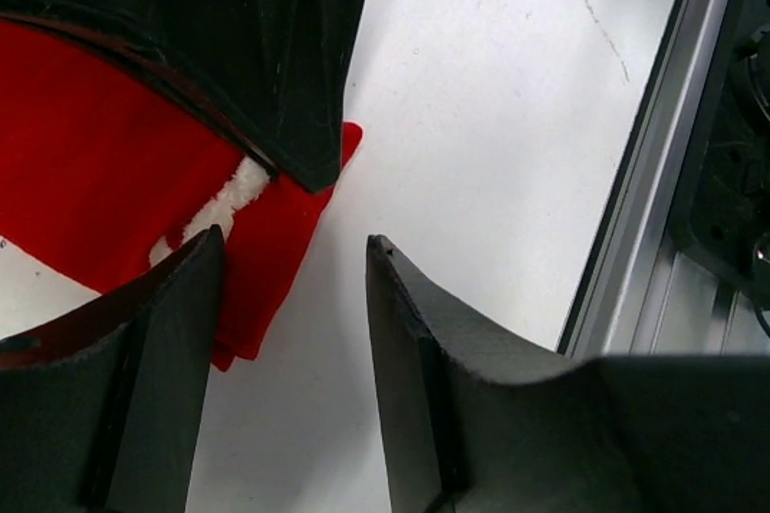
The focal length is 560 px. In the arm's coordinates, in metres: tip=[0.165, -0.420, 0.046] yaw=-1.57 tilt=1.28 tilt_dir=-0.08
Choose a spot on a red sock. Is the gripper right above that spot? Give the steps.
Red sock: pixel (45, 154)
Spot straight below the gripper: (279, 259)
Offset right in the image ≈ -0.070 m
Offset up in the image ≈ 0.029 m
Image right, in the arm's axes = (cos(yaw), sin(yaw)) = (cos(-1.57), sin(-1.57)) = (0.001, -1.000)
Image up, in the arm's axes = (-sin(yaw), cos(yaw)) = (1.000, 0.001)
Move = offset right × image right + offset up × image up = -0.070 × (0.001, -1.000) + 0.029 × (1.000, 0.001) = (0.029, 0.070) m
Goal = tip + move = (0.165, -0.420) + (0.029, 0.070) = (0.194, -0.350) m
Length of the move = √(0.029² + 0.070²) = 0.076 m
Lined up (within 0.02 m)? 0.076 ≥ 0.02, so no
